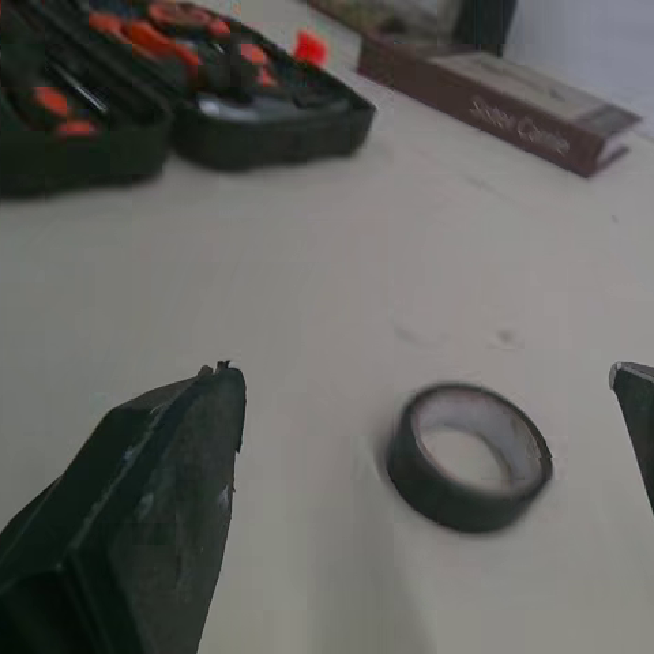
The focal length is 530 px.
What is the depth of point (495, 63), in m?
0.573
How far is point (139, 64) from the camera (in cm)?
32.0
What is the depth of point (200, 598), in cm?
7.4
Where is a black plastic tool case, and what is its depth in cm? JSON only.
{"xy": [59, 33], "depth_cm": 34.0}
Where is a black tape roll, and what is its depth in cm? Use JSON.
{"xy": [462, 408], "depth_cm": 18.9}
